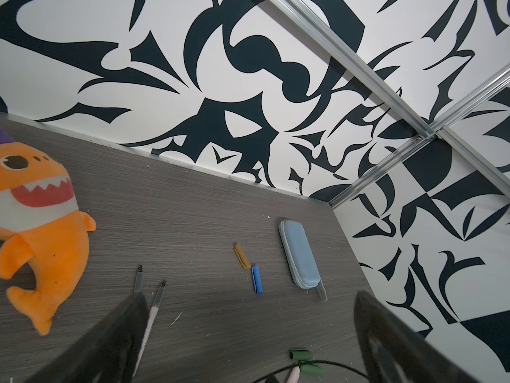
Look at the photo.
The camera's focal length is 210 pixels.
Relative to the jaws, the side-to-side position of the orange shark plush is 11.0 inches to the left.
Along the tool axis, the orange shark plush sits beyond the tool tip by 6.5 inches.
